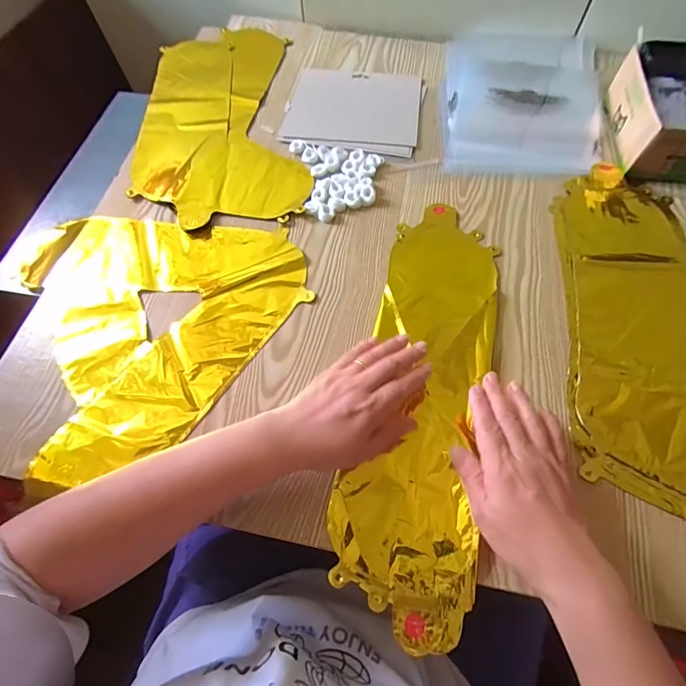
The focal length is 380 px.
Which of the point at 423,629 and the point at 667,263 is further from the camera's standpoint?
the point at 667,263

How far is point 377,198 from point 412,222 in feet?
0.202

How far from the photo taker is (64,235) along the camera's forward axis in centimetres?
50.0

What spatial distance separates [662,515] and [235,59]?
0.851 m

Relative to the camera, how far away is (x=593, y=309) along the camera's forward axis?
0.420 m

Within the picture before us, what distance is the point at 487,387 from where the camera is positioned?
0.345 m

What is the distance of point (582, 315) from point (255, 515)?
39.7 cm

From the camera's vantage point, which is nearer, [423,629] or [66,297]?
[423,629]

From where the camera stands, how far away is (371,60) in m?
0.648

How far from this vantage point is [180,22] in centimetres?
96.8

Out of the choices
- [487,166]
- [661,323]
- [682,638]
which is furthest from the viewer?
[682,638]

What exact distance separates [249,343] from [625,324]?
1.326 feet

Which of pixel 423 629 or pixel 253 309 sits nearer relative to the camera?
pixel 423 629

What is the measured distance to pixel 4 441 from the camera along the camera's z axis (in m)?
0.380

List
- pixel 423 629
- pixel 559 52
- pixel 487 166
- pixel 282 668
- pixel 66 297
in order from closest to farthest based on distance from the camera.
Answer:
pixel 282 668
pixel 423 629
pixel 66 297
pixel 487 166
pixel 559 52

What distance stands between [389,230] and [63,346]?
40.0cm

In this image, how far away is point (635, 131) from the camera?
0.490 m

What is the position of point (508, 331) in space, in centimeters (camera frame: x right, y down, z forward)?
(18.0, -1.2, 41.5)

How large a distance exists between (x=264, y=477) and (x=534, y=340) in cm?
30.9

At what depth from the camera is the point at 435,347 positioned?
40.5 cm

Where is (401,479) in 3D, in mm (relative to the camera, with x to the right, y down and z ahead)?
(53, 124, 346)

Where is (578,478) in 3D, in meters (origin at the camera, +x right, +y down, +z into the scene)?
(0.214, 0.123, 0.346)

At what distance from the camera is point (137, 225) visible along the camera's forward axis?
0.498 m
